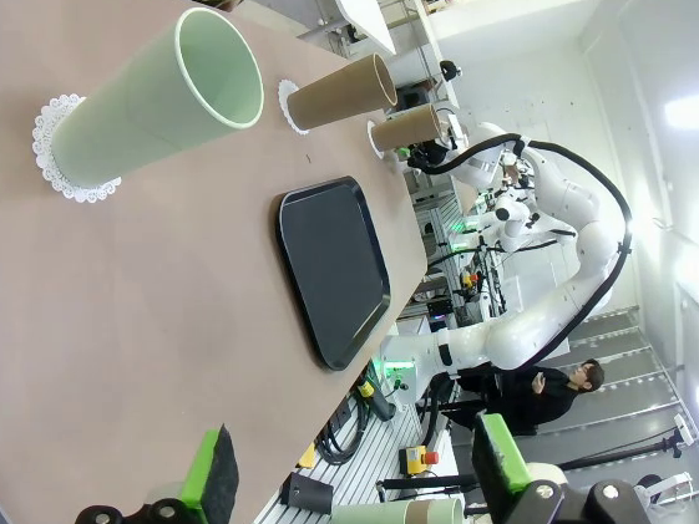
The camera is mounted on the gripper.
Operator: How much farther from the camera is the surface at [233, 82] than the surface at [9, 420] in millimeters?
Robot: about 78 millimeters
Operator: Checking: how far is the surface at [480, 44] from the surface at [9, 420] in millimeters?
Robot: about 4762 millimeters
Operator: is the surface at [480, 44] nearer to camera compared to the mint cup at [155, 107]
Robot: no
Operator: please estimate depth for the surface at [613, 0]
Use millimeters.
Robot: about 2910 millimeters
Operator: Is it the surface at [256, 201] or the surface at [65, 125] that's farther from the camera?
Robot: the surface at [256, 201]
